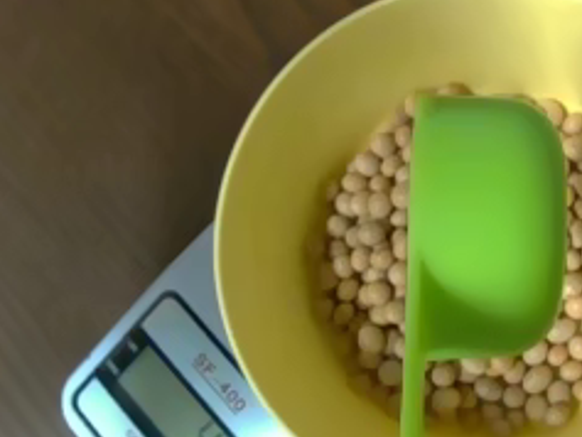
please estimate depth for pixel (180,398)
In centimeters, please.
About 25.8 cm.

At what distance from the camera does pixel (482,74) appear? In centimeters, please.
About 21.0 cm.

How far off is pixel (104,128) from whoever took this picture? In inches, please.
About 11.9 in.

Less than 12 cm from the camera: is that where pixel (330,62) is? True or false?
False.

